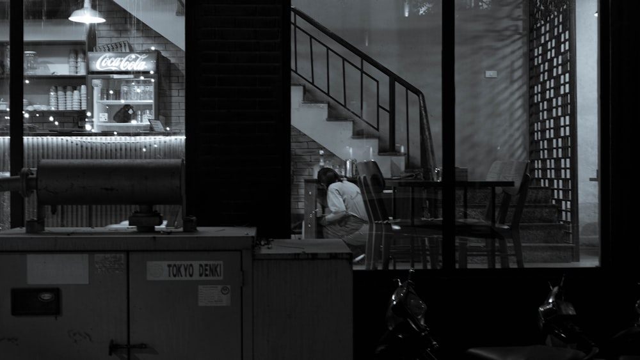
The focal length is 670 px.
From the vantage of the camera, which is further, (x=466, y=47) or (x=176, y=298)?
(x=466, y=47)

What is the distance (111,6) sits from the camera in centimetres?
529

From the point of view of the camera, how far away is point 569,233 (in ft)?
16.9

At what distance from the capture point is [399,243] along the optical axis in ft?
16.6

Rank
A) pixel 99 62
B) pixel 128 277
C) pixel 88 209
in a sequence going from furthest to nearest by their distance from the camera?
1. pixel 99 62
2. pixel 88 209
3. pixel 128 277

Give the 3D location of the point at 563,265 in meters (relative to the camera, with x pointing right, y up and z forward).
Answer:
(1.84, -0.64, 5.05)

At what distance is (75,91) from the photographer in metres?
6.09

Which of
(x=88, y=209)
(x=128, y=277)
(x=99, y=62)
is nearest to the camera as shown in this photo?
(x=128, y=277)

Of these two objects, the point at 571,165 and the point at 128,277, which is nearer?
the point at 128,277

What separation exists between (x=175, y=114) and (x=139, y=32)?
34.3 inches

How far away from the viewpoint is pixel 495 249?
507cm

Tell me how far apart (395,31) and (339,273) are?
8.48 ft

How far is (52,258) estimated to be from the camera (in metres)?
2.94

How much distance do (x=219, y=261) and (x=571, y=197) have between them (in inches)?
128

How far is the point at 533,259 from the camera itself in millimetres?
5055

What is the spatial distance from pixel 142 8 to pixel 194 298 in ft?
10.1

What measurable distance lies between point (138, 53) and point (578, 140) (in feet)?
12.0

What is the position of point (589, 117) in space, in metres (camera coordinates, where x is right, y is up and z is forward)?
(2.04, 0.47, 5.09)

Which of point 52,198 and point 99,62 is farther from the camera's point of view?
point 99,62

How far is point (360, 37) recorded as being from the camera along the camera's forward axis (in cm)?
511

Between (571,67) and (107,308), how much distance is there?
3904mm

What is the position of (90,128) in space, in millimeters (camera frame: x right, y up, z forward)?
(-1863, 416, 5445)

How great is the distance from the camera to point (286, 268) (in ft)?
10.2
